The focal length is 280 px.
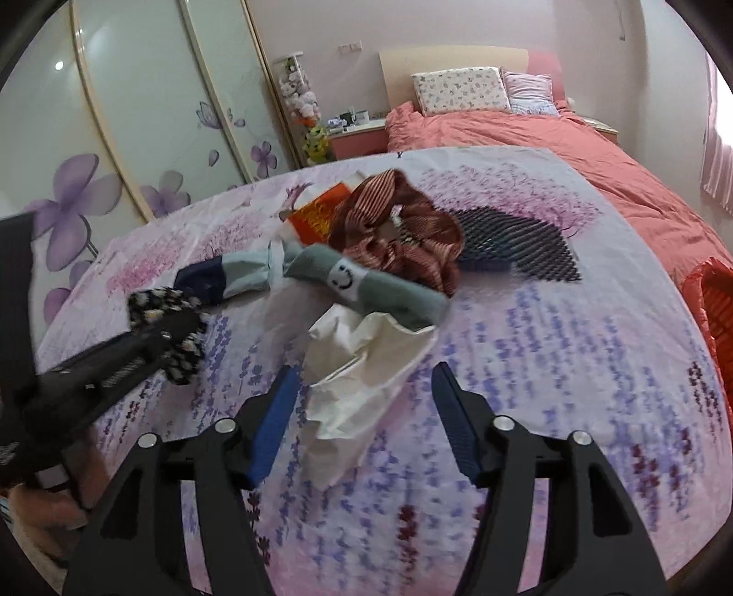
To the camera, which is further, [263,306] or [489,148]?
[489,148]

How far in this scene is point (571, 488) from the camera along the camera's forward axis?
0.151 feet

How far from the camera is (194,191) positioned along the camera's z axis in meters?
1.082

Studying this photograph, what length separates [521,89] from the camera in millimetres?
1388

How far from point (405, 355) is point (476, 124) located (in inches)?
66.16

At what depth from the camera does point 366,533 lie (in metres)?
0.102

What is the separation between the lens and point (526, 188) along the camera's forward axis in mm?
279

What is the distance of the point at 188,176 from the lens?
1030 millimetres

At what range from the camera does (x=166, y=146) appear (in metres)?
0.870

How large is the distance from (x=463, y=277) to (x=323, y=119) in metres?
2.247

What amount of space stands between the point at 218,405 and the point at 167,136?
1305mm

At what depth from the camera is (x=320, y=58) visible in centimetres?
153.0

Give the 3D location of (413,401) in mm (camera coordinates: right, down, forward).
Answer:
(26, 57, 148)

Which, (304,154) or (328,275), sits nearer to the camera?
(328,275)

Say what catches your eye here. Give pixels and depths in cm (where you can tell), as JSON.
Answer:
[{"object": "grey-green smiley sock", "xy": [367, 284], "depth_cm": 14.7}, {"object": "crumpled white tissue", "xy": [362, 367], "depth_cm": 13.1}, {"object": "brown striped scrunchie", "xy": [399, 229], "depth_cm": 17.6}, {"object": "orange-red bag", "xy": [715, 312]}]

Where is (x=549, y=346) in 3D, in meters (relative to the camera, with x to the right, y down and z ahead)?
(0.114, 0.029, 0.148)

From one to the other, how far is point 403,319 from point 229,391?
5.11 inches

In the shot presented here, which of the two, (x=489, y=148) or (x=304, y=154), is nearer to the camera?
(x=489, y=148)
